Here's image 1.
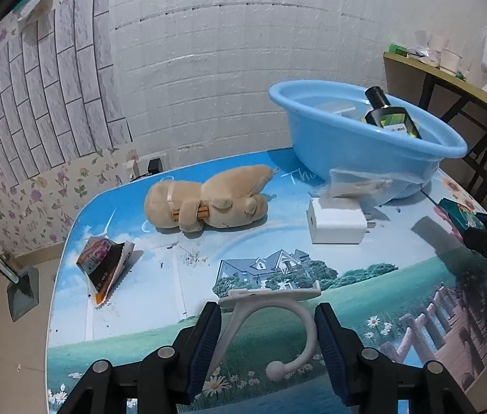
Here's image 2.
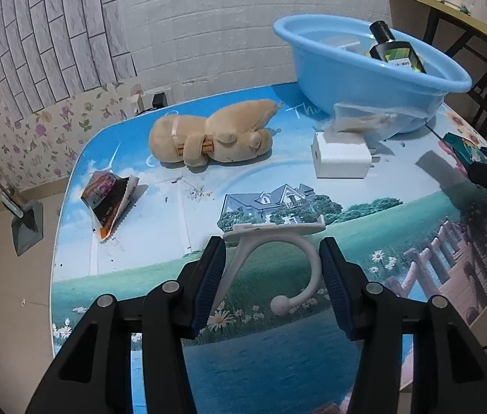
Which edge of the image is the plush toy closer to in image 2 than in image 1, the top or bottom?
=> Top.
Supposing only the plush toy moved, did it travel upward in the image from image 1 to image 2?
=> Yes.
